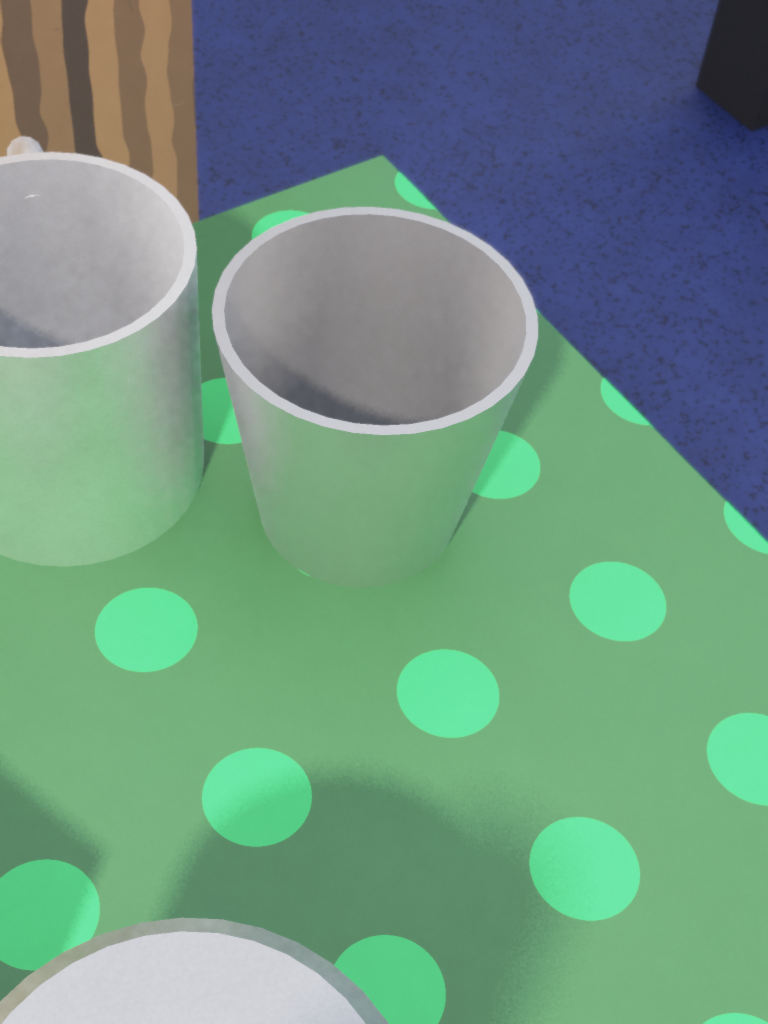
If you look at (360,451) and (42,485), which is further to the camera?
(42,485)

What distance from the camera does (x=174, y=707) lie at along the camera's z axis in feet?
1.26

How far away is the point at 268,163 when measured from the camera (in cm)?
190.8

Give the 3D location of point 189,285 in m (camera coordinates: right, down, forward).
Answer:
(-0.049, -0.056, 0.367)

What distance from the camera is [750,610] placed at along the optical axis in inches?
16.37

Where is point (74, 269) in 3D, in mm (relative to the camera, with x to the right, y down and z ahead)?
(-88, -69, 421)

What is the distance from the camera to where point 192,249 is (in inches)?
14.65

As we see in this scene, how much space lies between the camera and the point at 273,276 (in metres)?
0.39

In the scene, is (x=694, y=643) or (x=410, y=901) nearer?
(x=410, y=901)

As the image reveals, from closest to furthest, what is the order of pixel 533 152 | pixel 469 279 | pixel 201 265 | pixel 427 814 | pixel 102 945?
pixel 102 945, pixel 427 814, pixel 469 279, pixel 201 265, pixel 533 152

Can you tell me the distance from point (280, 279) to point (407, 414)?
62 mm

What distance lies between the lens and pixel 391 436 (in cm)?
34.4

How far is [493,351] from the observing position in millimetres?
393

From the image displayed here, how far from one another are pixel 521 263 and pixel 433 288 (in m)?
1.45

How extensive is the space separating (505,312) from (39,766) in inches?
6.55

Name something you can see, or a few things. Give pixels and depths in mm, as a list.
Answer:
- cup (371, 359): 424 mm

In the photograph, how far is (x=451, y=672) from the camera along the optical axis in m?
0.40

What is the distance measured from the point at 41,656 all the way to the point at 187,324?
0.316 ft
